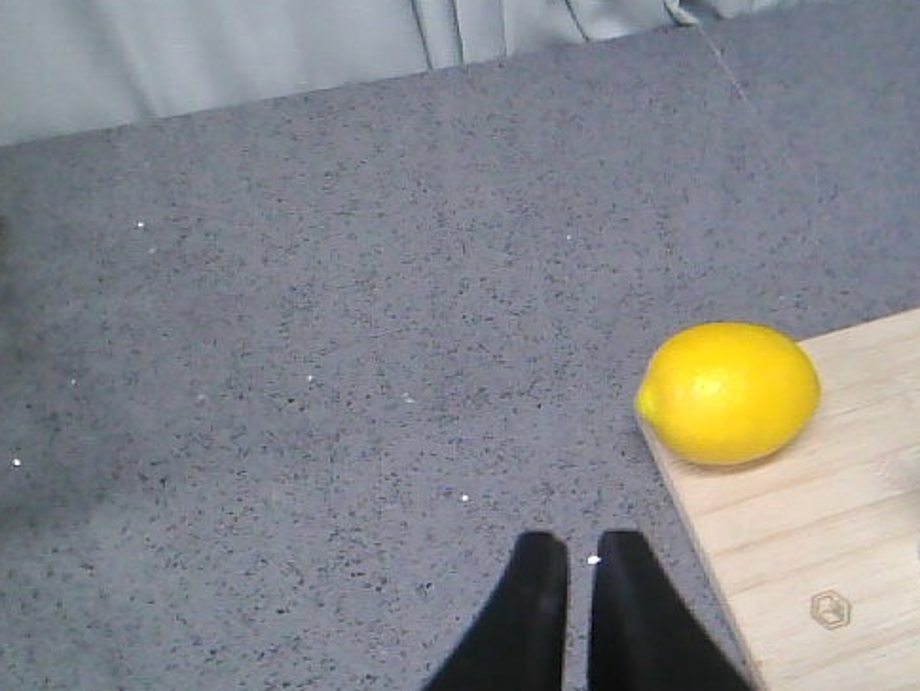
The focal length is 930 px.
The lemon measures 8.2 centimetres across.
